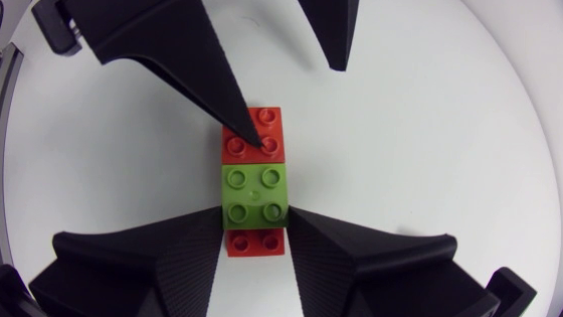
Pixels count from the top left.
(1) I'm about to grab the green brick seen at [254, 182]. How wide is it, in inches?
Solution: around 1.2 inches
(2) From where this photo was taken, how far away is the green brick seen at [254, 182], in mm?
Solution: around 105 millimeters
